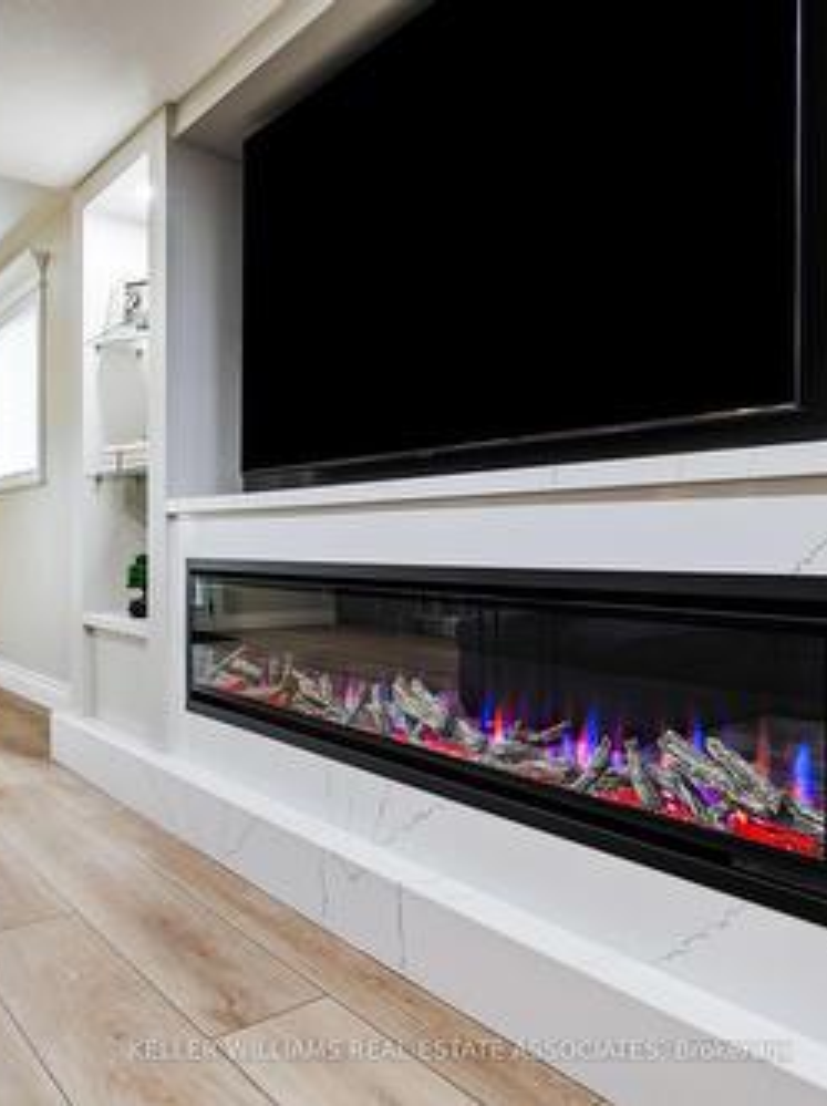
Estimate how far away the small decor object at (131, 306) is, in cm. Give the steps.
Edges: (137, 278), (136, 329)
Actual size ~ 17.7 cm
Apparent size = sqrt((137 - 136)**2 + (329 - 278)**2) = 51 px
Focal length ~ 890 px
Depth = focal length * actual size / apparent size = 890 * 17.7 / 51 = 308.9 cm
